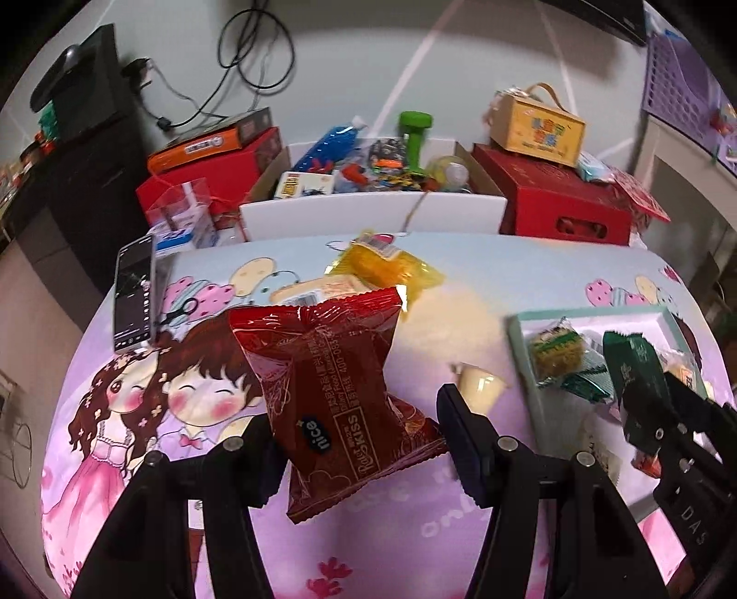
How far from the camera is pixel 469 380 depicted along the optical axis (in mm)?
208

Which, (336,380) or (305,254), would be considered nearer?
(336,380)

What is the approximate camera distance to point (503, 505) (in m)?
0.051

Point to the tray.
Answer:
(590,314)

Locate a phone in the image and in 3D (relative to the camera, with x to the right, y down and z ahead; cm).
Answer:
(134, 293), at (-30.5, -3.1, 27.7)

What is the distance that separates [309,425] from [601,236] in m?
0.630

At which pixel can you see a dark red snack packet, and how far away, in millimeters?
(332, 383), 86 millimeters

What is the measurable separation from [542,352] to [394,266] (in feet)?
0.533

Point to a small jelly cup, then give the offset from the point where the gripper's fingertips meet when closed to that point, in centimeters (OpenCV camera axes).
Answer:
[482,385], offset (8.9, 1.8, 7.3)

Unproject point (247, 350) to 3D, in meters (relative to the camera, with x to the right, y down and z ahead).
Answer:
(-0.043, 0.012, 0.095)

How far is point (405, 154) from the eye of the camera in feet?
1.768

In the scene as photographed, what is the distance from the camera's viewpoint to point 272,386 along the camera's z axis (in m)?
0.089

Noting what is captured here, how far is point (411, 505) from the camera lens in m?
0.172

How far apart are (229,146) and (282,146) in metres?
0.200

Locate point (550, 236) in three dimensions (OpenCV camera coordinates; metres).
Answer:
(0.333, -0.146, 0.422)

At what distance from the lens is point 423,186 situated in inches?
19.43

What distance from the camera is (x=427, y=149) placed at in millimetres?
578

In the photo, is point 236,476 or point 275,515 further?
point 275,515

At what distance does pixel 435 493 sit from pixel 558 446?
0.117 m

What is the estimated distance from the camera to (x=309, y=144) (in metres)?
0.579

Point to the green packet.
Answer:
[631,369]

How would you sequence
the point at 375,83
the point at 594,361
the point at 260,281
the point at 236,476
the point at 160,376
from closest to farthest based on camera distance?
the point at 236,476 < the point at 594,361 < the point at 160,376 < the point at 260,281 < the point at 375,83
